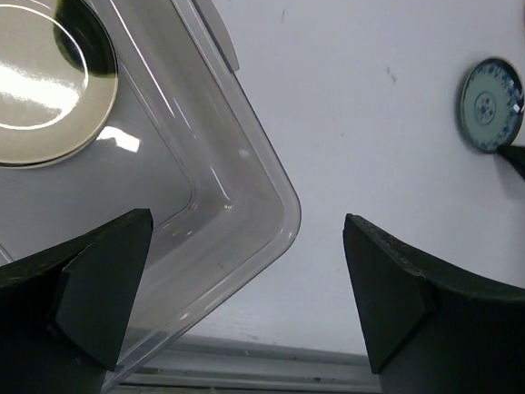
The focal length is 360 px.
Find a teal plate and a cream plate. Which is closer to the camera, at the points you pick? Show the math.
Teal plate: at (490, 112), depth ≈ 57.4 cm
Cream plate: at (44, 78), depth ≈ 28.8 cm
Compare the depths: 28.8 < 57.4
Closer: cream plate
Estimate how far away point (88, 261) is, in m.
0.097
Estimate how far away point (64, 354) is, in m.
0.087
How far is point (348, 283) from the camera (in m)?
0.483
